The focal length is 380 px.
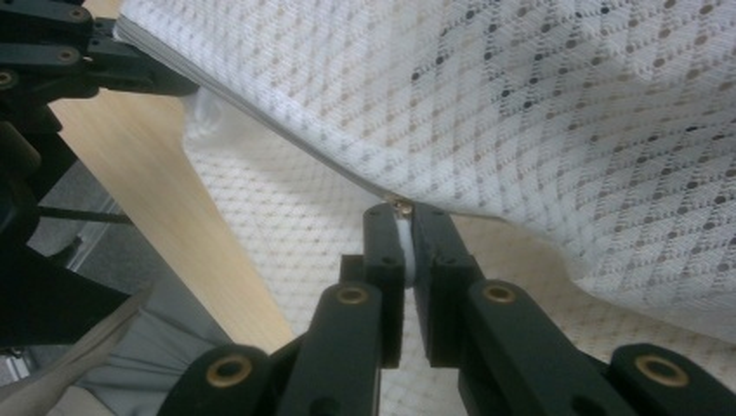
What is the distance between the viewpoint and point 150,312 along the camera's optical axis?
0.977 feet

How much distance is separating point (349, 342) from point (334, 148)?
85mm

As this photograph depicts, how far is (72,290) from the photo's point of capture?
363mm

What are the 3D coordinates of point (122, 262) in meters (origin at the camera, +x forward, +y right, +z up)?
(1.179, -0.769, -0.168)

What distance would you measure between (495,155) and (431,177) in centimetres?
2.5

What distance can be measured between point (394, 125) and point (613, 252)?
0.08 metres

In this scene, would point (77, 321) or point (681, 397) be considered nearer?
point (681, 397)

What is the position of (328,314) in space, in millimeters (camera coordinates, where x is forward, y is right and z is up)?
(64, -6, -18)

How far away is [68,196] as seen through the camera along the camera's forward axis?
1290mm

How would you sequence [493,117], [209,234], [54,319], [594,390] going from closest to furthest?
1. [594,390]
2. [493,117]
3. [209,234]
4. [54,319]

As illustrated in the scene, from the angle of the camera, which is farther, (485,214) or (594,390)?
(485,214)

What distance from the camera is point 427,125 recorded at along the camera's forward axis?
4.94 inches

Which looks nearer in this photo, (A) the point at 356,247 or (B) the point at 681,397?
(B) the point at 681,397

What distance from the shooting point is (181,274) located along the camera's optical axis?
237mm

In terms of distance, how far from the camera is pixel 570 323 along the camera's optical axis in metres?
0.15

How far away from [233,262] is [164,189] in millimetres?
86

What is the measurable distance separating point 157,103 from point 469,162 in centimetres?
26.5

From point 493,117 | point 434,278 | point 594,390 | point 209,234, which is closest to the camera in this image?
point 594,390

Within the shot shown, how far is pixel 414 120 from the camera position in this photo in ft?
0.41

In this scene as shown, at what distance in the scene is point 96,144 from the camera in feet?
0.99

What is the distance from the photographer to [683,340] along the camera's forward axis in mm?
135

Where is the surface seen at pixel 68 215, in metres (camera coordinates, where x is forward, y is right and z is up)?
(0.452, -0.360, -0.008)

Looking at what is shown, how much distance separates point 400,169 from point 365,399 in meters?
0.08
